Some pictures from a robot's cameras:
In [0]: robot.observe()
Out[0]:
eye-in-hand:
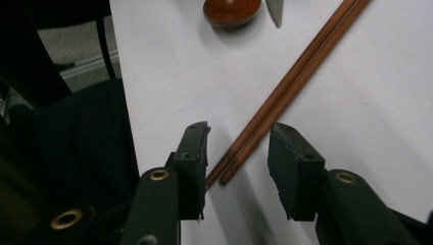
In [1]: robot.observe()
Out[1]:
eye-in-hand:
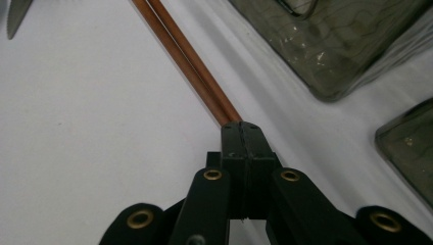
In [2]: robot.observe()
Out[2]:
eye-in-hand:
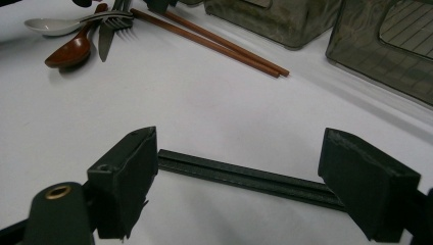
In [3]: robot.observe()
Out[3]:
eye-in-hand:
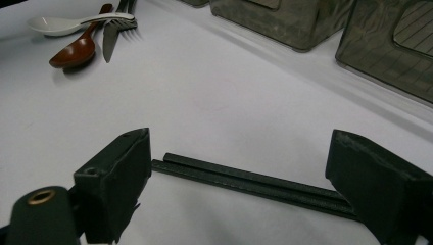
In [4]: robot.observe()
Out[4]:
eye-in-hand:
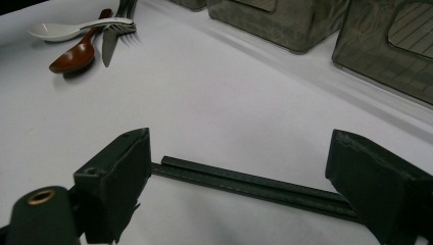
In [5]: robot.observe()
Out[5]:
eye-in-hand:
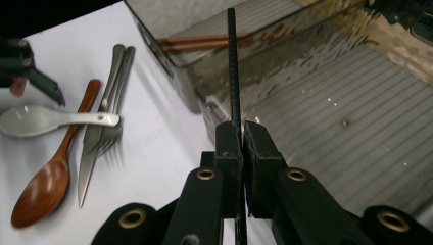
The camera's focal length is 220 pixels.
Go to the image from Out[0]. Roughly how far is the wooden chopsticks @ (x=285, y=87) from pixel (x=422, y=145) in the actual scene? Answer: 7.3cm
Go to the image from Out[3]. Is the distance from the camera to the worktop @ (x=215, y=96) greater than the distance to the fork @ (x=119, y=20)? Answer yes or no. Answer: No
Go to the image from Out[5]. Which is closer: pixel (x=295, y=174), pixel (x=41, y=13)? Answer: Pixel (x=295, y=174)
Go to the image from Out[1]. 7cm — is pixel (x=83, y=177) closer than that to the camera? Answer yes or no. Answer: No
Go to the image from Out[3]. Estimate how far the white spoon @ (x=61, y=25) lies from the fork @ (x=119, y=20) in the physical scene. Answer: 8.2cm
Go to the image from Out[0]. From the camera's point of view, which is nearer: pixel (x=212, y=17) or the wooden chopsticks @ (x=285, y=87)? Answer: The wooden chopsticks @ (x=285, y=87)
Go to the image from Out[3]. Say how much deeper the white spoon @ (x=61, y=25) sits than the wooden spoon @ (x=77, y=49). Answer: 5.7cm
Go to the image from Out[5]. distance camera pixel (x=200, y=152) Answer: 23.3cm
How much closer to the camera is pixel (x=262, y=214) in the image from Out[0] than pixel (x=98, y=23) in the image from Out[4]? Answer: 19.4cm
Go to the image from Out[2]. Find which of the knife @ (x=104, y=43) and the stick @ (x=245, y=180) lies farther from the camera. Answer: The knife
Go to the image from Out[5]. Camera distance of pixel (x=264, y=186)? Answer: 7.5cm
